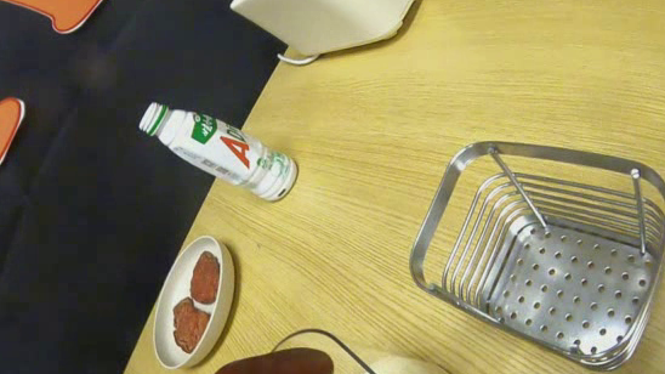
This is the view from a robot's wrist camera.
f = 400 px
The distance from the surface at (422, 176) to the surface at (46, 24) is 68.7 cm.
Comparing how far the surface at (422, 176) and the surface at (134, 232) are from the camera, the farther is the surface at (134, 232).
The camera sees the surface at (3, 34) at a depth of 46.3 cm.
The image puts the surface at (10, 170) at a depth of 52.1 cm.
Relative to the camera, the surface at (458, 86) sits at a depth of 33.0 cm.
